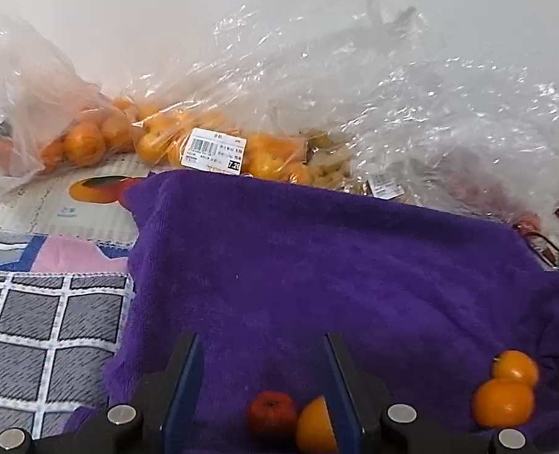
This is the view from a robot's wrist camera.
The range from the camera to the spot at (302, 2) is 28 centimeters.
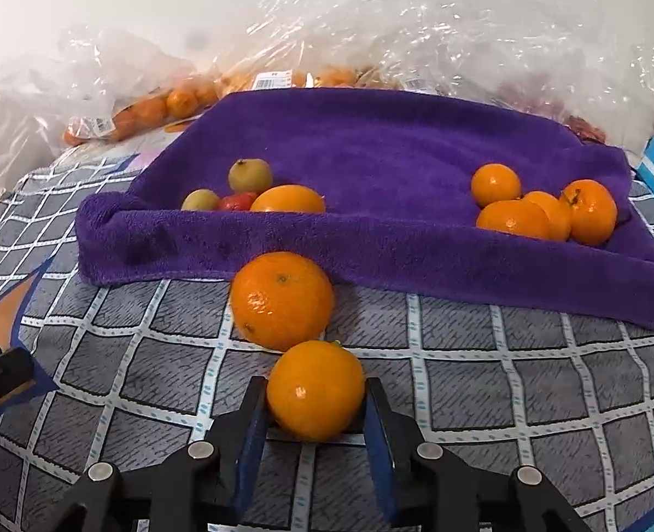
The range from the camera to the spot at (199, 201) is 18 centimeters.
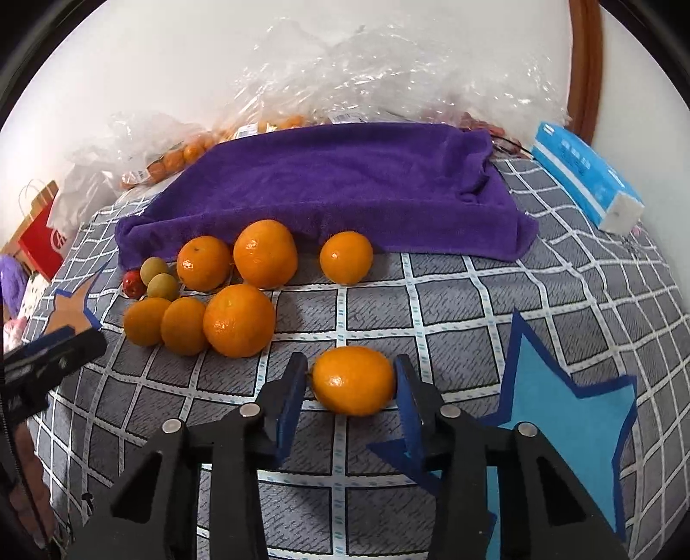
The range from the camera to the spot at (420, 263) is 17 centimeters.
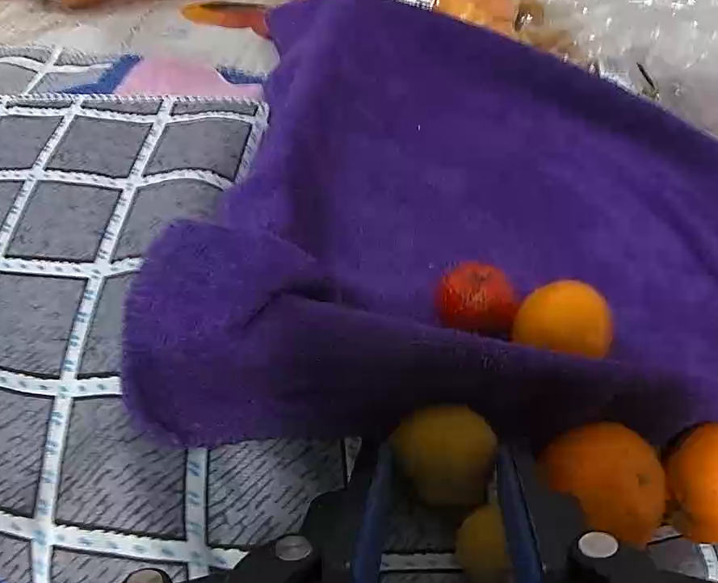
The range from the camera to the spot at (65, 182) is 16 centimeters.
